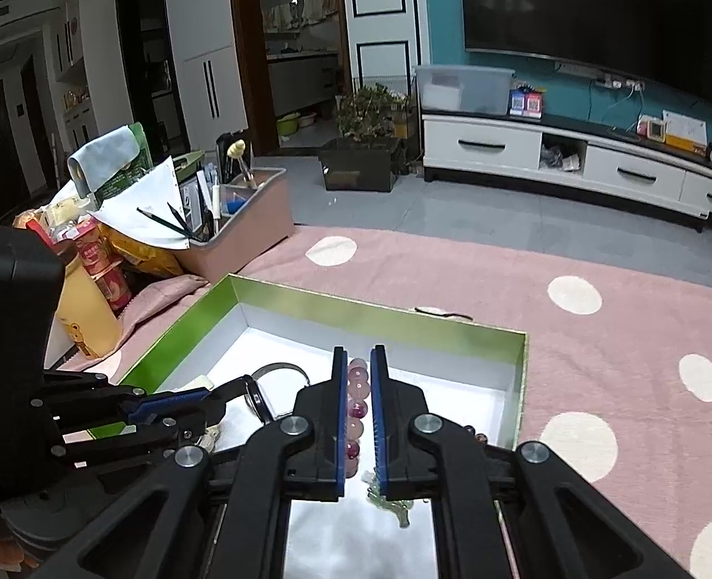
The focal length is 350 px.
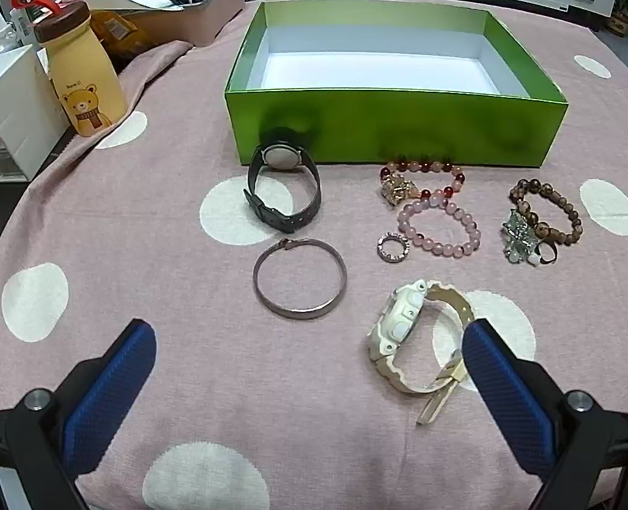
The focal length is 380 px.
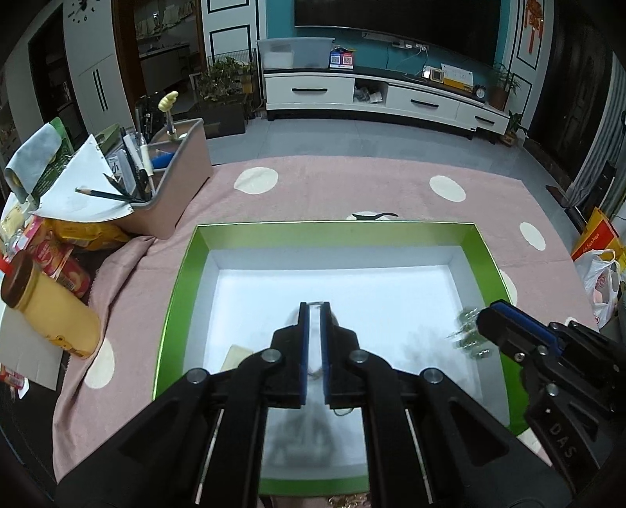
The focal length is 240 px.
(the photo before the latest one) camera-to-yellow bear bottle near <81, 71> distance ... 0.3 m
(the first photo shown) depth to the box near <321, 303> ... 0.3 m
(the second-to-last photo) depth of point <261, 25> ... 0.4 m
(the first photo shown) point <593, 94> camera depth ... 1.3 m
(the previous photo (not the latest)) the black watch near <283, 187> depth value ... 0.3 m
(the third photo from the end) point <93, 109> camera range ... 2.3 m
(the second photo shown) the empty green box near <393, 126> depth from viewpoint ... 0.3 m
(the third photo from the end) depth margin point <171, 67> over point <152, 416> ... 2.1 m
